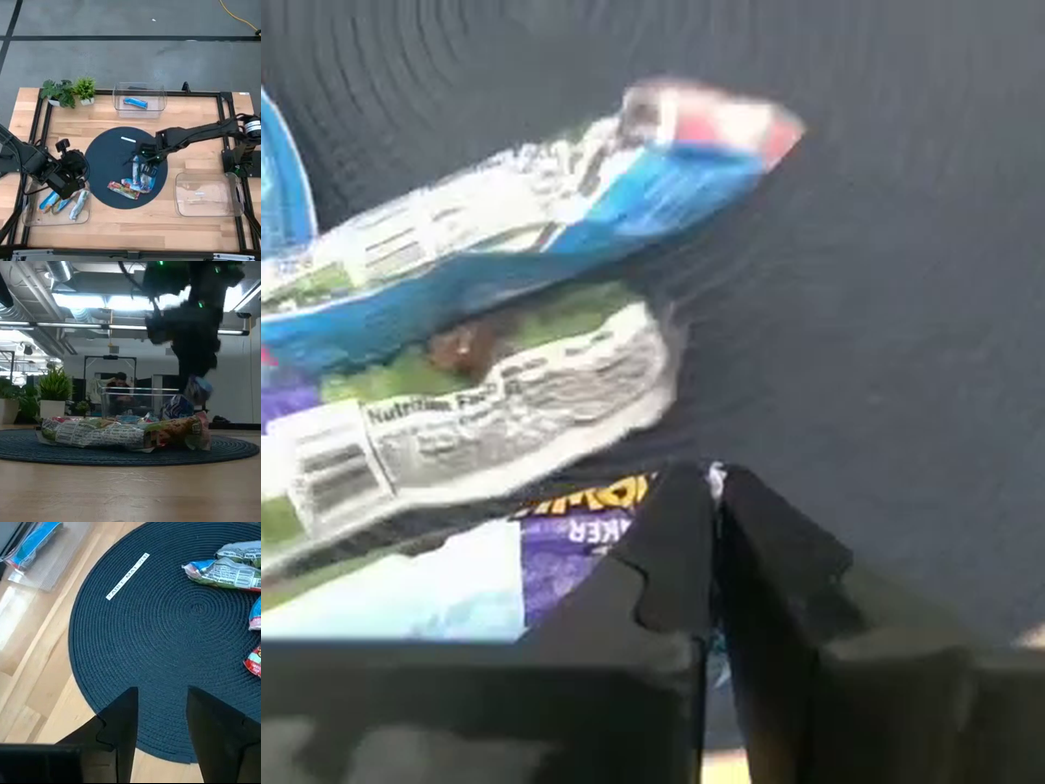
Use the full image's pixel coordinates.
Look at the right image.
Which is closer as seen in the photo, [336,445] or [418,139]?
[336,445]

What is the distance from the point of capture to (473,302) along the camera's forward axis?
147mm

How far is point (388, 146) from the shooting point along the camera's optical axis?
0.546ft

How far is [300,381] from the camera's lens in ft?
0.489

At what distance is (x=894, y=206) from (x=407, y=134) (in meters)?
0.114

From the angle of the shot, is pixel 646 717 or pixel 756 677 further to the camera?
pixel 756 677

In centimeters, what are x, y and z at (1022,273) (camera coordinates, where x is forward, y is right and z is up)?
(15.7, 8.2, 2.7)

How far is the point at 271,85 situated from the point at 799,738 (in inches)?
7.12

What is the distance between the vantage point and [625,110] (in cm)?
14.1

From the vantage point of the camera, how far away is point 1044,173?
0.154 metres

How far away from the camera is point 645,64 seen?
0.158 m

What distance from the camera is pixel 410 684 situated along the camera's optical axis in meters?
0.033

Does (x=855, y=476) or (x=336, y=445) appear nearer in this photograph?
(x=336, y=445)

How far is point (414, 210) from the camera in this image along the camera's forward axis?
0.142 meters

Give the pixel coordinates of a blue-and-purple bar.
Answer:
(568, 534)

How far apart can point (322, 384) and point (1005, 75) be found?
161 mm

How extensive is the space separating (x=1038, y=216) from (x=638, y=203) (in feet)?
0.293

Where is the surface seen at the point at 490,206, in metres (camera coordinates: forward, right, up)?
(0.139, -0.032, 0.037)
